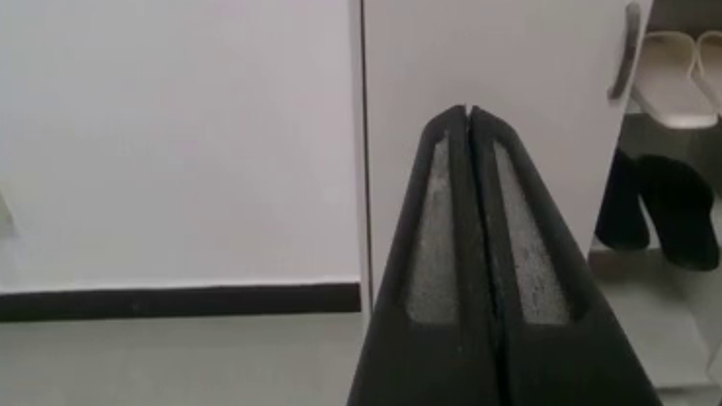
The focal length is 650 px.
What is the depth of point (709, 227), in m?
0.739
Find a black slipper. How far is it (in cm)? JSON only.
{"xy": [676, 190], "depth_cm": 78.1}
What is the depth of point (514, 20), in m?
0.475
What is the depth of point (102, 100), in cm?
77.6
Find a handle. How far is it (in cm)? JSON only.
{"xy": [633, 32], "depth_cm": 48.3}
